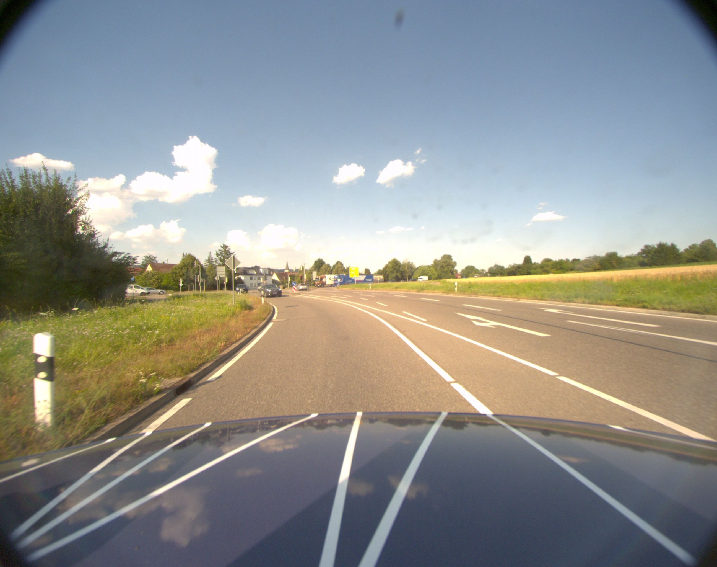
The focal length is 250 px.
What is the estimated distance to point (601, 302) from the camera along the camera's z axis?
10482 mm

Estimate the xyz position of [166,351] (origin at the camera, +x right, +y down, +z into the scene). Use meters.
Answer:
(-4.38, 1.47, 5.71)

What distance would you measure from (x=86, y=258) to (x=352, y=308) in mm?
17186

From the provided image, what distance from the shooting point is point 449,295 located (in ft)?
73.1

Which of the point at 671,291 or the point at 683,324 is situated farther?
the point at 671,291

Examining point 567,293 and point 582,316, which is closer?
point 582,316

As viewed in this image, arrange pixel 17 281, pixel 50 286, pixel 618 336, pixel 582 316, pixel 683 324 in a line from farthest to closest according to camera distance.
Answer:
pixel 50 286, pixel 17 281, pixel 582 316, pixel 683 324, pixel 618 336

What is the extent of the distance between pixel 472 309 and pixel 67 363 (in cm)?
1367

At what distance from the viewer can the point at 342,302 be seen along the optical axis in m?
20.7

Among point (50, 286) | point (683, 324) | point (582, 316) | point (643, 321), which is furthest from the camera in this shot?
point (50, 286)

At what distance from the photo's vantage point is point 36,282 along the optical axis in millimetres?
12669

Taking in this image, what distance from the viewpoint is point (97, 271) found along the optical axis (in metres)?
16.7

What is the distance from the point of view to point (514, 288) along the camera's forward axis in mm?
15971

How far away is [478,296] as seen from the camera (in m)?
18.6

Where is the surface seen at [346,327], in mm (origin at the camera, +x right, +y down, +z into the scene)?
(-477, 1511, 9166)

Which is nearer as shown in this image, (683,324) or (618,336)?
(618,336)

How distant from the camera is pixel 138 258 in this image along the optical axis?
71.1ft

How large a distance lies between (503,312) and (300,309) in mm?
11577

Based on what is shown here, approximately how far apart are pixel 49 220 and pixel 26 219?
1.26m

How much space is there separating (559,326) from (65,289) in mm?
24294

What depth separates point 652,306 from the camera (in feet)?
28.5

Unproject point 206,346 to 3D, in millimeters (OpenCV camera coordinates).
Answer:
(-3594, 1400, 5903)

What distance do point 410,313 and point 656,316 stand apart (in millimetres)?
8218
